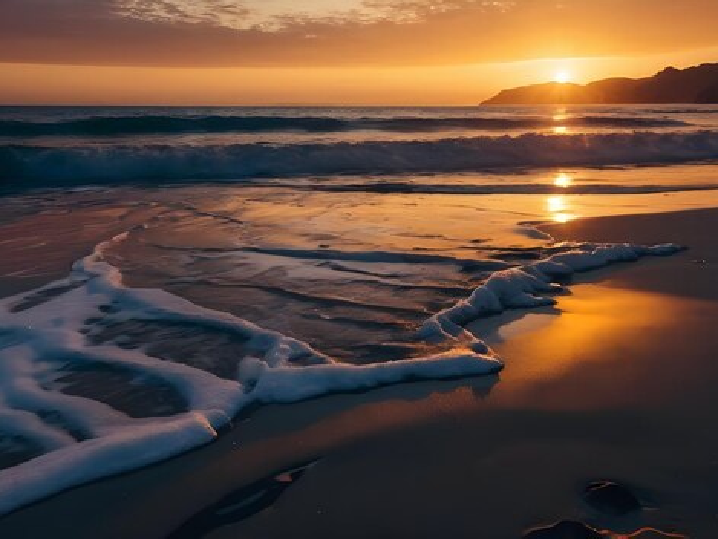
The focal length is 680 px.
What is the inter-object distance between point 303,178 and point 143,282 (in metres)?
9.96

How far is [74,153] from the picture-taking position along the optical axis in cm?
1694

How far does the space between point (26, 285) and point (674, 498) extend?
14.8 feet

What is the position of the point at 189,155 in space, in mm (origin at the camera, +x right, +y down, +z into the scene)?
(-4385, -2943, 17268)

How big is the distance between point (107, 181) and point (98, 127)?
35.9ft

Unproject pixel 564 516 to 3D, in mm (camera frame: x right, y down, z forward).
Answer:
(620, 748, 2075)

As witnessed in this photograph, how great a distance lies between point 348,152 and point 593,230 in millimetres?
12208

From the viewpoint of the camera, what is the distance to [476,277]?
491cm

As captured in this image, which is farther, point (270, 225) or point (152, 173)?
point (152, 173)

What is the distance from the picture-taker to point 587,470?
2.33 m

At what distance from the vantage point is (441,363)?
10.8 feet

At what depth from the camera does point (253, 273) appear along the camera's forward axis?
5.24 m

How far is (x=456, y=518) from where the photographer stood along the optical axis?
2.10 m

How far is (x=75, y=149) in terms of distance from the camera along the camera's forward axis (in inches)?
686

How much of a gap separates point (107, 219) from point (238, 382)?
20.0ft

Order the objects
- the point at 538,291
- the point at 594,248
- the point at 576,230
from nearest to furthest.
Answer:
the point at 538,291, the point at 594,248, the point at 576,230

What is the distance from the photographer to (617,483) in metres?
2.25

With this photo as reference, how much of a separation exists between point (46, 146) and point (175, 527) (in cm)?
1968

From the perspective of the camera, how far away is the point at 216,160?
56.2 feet

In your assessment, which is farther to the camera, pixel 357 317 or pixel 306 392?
pixel 357 317

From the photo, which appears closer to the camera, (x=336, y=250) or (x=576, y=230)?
(x=336, y=250)

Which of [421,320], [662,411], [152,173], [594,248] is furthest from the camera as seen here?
[152,173]

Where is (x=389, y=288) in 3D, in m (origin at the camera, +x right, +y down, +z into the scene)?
(0.21, 0.13, 4.72)
